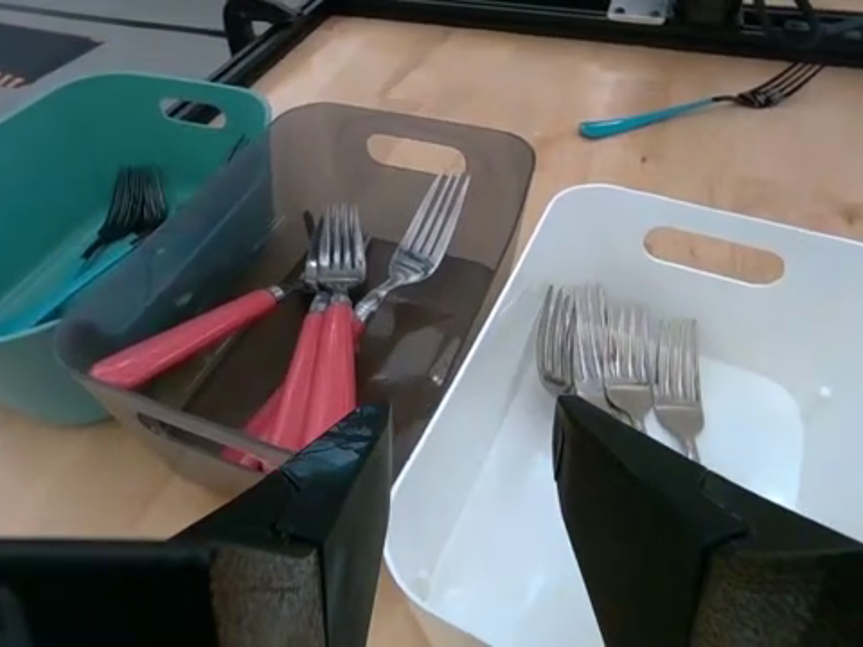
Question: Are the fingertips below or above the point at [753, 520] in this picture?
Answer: above

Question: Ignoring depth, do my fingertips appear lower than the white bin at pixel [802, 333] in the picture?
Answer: yes

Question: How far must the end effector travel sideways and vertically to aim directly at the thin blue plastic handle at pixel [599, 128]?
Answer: 12.6 cm to the right; 4.9 cm up

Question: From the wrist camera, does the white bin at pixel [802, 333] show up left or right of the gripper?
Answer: right

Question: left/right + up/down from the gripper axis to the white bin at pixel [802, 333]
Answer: 15.9 cm to the right; 3.2 cm down

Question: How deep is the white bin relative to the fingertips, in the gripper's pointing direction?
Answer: 14.1 cm

